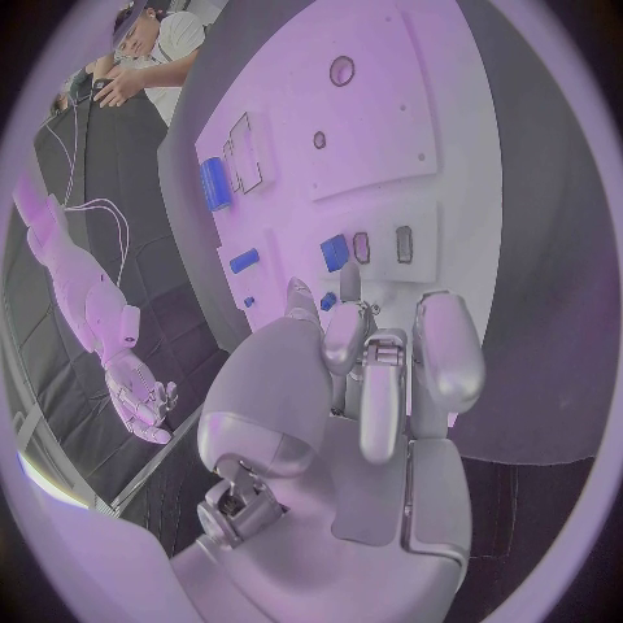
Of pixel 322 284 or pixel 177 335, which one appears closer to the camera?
pixel 322 284

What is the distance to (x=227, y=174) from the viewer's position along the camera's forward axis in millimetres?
211

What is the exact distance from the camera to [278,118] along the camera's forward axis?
13.9 centimetres

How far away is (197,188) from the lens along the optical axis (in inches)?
11.74

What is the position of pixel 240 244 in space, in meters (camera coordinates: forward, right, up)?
(0.250, -0.114, 0.083)

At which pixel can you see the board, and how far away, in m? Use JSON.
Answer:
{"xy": [428, 195], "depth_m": 0.105}

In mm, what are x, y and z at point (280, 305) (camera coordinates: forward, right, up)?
(255, -49, 8)

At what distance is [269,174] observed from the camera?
168mm

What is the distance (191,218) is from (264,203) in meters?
0.307

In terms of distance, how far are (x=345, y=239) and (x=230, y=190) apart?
193mm

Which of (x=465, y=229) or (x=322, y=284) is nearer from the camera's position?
(x=465, y=229)

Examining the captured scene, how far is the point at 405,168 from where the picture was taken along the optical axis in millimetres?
102

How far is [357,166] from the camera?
12.1cm

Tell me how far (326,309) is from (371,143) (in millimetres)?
140

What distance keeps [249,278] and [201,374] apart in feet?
4.005

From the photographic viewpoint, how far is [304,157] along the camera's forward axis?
0.144 meters

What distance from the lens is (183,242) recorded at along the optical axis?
0.456m

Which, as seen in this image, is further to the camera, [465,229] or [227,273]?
[227,273]
